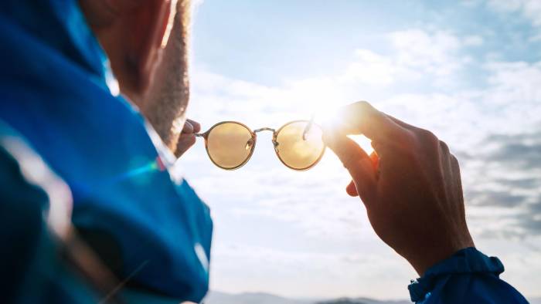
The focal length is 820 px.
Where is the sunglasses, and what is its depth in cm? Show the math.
Position in the image: (285, 143)
Edge pixels: (195, 134), (324, 143)
Span in the image = sqrt((324 - 195)^2 + (143 - 134)^2) = 129 px
Physical span: about 13.4 cm
Depth = focal length * physical span / span in the image = 820 * 13.4 / 129 = 85.2 cm
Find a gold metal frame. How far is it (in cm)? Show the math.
Position in the image: (254, 140)
Edge pixels: (195, 135), (324, 146)
Span in the image = sqrt((324 - 195)^2 + (146 - 135)^2) = 129 px
Physical span: about 13.6 cm
Depth = focal length * physical span / span in the image = 820 * 13.6 / 129 = 86.4 cm
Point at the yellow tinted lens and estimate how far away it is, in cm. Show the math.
Position in the image: (229, 145)
Edge pixels: (209, 153), (251, 135)
Span in the image = sqrt((251 - 209)^2 + (153 - 135)^2) = 46 px
Physical span: about 4.9 cm
Depth = focal length * physical span / span in the image = 820 * 4.9 / 46 = 87.3 cm
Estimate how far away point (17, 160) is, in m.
0.333
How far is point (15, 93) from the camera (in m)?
0.361
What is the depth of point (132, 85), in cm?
41.6
